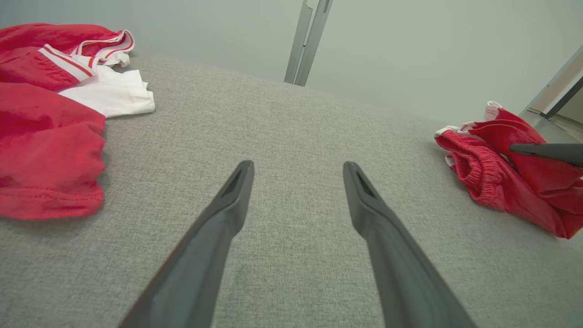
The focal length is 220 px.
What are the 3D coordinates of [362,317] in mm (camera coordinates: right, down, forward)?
(49, 110, 150)

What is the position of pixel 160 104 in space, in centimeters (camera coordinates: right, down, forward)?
(-15.0, -6.1, 25.4)

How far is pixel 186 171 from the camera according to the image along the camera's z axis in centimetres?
19.3

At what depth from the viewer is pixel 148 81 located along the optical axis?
287 millimetres

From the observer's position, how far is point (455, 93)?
82.6 centimetres

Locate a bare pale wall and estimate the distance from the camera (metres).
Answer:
[410,45], 0.698 metres

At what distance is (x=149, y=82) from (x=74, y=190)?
0.196 metres

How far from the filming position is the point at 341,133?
1.002 ft

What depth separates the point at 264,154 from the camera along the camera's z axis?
0.234 metres

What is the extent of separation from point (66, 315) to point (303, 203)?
0.166m

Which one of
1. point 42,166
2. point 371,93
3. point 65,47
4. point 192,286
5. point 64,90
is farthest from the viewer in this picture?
point 371,93

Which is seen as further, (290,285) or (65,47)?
(65,47)

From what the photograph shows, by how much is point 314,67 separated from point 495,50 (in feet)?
2.053

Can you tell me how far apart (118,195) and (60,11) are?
0.757 meters

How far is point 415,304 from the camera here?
5.3 cm

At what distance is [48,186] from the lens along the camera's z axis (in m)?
0.124

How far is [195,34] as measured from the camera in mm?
633

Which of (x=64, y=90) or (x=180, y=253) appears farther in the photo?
(x=64, y=90)
